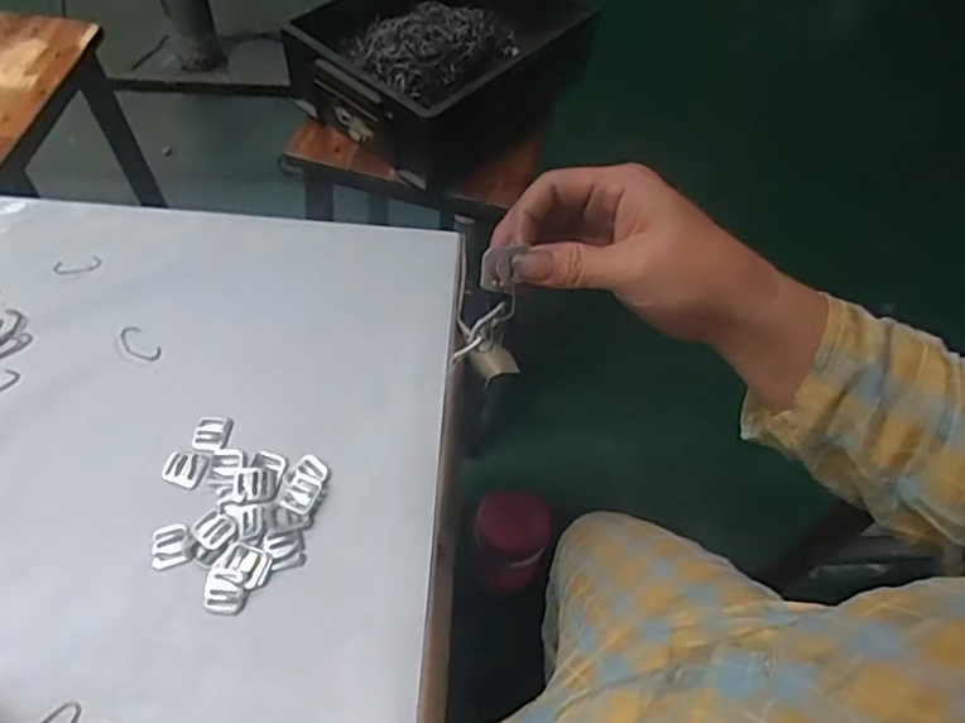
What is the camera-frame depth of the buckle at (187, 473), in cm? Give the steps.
Opposite edges: (165, 461), (204, 476)
True size parallel to the image plane: about 2.7 cm
Apparent size = sqrt((204 - 165)^2 + (476 - 461)^2) = 42 px
Focal length: about 730 px
Depth = focal length * true size / apparent size = 730 * 2.7 / 42 = 46.9 cm
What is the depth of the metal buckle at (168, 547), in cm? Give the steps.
Opposite edges: (171, 524), (171, 568)
True size parallel to the image plane: about 2.7 cm
Apparent size = 568 - 524 = 44 px
Depth = focal length * true size / apparent size = 730 * 2.7 / 44 = 44.8 cm
